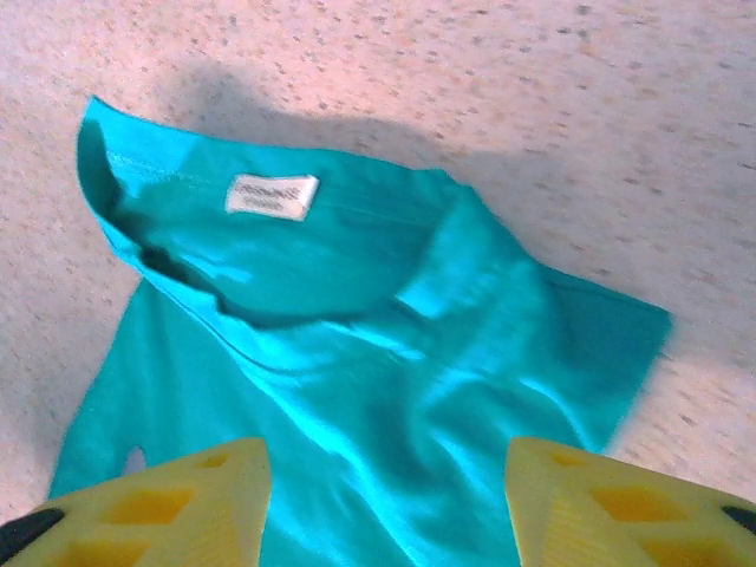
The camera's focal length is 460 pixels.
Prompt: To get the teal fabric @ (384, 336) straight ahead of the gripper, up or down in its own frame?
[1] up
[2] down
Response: 2

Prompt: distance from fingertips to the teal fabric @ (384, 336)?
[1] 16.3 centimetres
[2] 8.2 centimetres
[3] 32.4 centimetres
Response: 2

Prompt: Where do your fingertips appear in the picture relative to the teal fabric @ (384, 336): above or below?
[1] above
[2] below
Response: 2

